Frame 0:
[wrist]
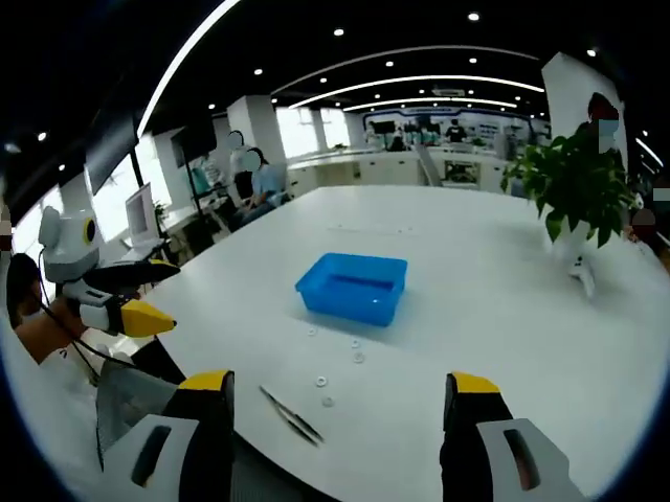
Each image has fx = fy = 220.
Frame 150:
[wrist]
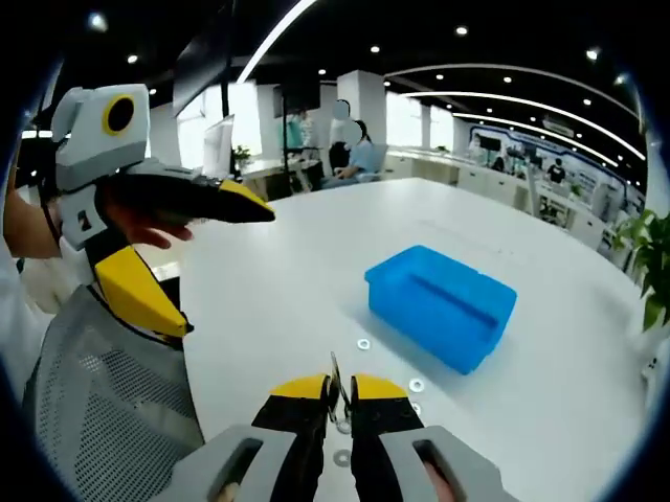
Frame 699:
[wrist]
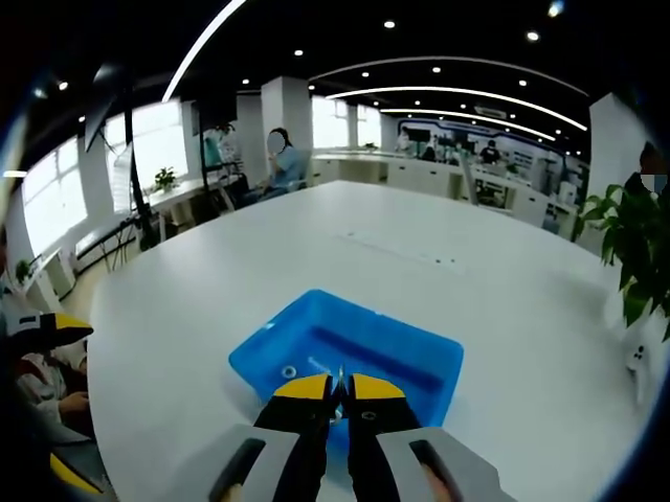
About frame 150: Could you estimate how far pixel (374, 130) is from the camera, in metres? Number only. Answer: 3.53
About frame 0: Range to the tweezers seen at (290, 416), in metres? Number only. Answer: 0.22
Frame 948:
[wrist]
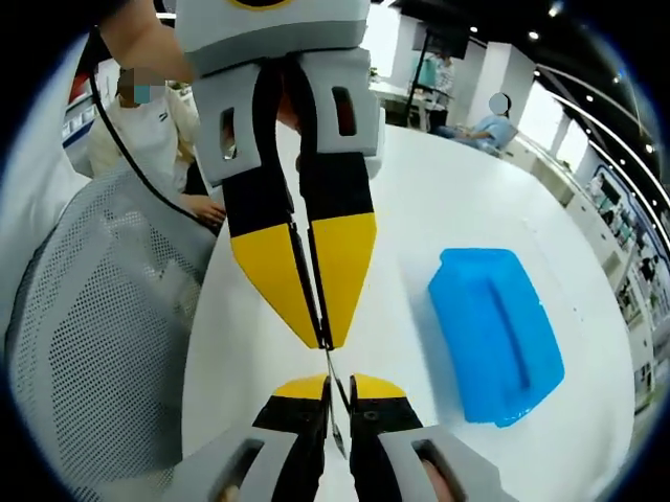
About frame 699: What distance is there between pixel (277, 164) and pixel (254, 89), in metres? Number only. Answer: 3.08
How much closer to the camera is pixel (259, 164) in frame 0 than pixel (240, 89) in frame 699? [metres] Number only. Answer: 0.99
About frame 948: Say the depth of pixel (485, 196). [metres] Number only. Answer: 0.39
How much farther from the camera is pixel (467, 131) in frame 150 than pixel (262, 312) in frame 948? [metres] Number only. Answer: 4.39
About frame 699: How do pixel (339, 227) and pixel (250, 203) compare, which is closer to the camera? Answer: pixel (339, 227)
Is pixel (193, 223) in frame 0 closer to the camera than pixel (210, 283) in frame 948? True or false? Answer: false
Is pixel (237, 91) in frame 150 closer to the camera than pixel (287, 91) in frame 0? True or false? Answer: true
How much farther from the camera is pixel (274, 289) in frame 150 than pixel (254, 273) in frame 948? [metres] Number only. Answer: 0.26
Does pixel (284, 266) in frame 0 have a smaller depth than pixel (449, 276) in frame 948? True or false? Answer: false
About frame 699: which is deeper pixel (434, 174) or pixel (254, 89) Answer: pixel (254, 89)
